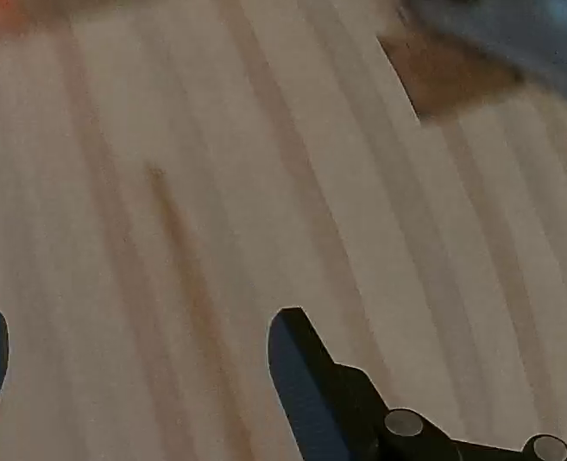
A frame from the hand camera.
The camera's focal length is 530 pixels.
**Depth difference? pixel (352,141) vs. pixel (126,319). (in meters) Roughly is fine.**
Approximately 0.04 meters.

**What's the distance to the lone wooden chopstick seen at (202,328) from the camera position? (in meters) Roughly is fine.**
Approximately 0.24 meters.

**Estimate depth: pixel (183,421). (in meters) Roughly is fine.**
Approximately 0.23 meters.

**pixel (381,48) further from lens than pixel (116,238)
Answer yes or no.**
Yes.

**How far does the camera sit from pixel (194,167)? (in meters) Roughly is fine.**
Approximately 0.26 meters.

**How far from the camera would you say pixel (122,192) is? (in meters) Roughly is fine.**
Approximately 0.25 meters.

